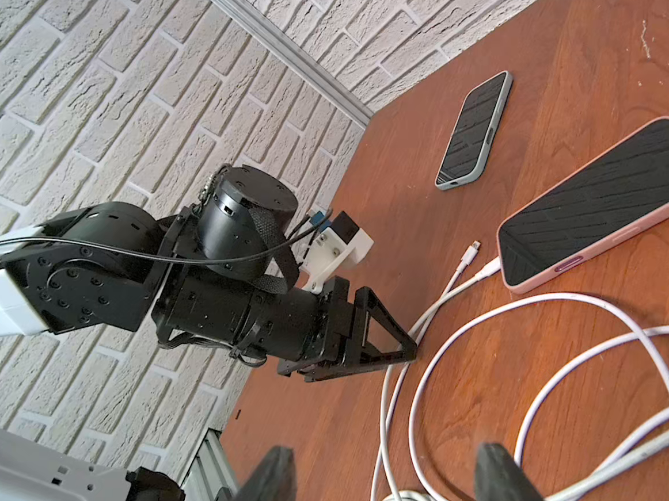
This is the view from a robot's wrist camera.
How far ahead of the fingertips is the pink-cased phone near (609, 201), measured along the gripper's pointing direction (cm)? Just the number.
=> 21
Do you know how far the fingertips are from the loose connector (cm)? Just the number.
=> 30
what sideways move puts the gripper in line with the pink-cased phone near (609, 201) (cm)?
=> right 16
Does the grey-cased phone near (474, 133) lie left or right of the jaws?
=> right
What's the remaining forward stroke to the grey-cased phone near (474, 133) (cm)? Just the number.
=> 43
